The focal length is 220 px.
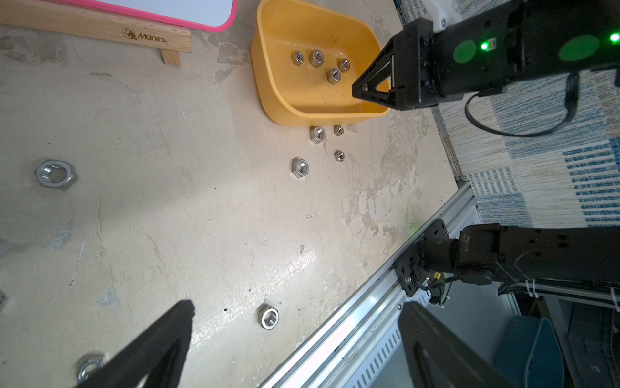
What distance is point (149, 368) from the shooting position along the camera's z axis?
2.62 inches

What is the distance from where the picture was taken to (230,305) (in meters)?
0.266

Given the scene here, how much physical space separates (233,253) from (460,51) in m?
0.301

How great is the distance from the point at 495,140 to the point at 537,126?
76 millimetres

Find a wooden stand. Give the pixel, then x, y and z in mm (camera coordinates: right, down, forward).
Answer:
[100, 29], at (-180, -134, 196)

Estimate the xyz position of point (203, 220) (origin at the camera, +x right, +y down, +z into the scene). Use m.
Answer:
(-0.117, 0.037, 0.265)

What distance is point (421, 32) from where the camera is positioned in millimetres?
189

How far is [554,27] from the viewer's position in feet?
0.457

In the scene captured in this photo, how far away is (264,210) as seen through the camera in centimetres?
30.5

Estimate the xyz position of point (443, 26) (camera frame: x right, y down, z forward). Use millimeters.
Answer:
(129, -136, 193)

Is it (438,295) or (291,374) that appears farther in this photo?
(438,295)

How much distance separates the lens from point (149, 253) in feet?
0.765

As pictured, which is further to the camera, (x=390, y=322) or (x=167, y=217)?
(x=390, y=322)

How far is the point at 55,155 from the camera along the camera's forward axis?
207 millimetres

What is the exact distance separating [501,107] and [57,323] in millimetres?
825

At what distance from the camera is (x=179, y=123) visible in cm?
26.6

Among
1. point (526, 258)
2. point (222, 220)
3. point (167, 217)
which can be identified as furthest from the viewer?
point (526, 258)

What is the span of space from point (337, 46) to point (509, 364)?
0.763 m
